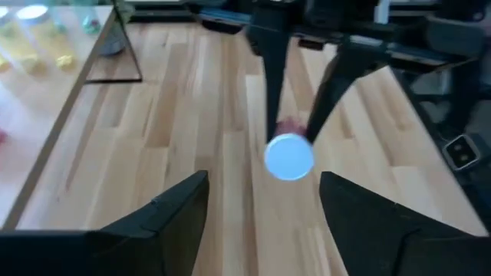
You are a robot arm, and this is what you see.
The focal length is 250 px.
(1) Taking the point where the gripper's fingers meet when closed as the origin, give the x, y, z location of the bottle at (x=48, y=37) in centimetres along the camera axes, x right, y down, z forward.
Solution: -22.2, -12.9, 15.2
